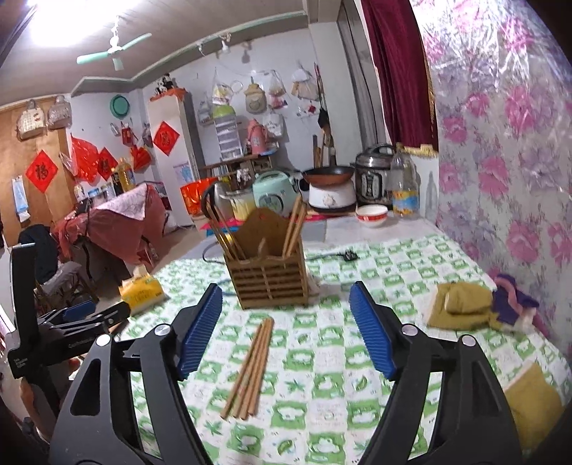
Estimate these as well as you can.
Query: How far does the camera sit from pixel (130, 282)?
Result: 45.6 cm.
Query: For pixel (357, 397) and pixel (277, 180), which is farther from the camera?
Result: Pixel (277, 180).
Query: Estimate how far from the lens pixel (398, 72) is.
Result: 72.4 cm.
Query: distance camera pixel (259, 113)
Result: 227.4 cm.
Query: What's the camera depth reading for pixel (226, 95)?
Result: 222.6 cm.
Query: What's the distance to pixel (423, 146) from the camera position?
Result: 60.1 cm.
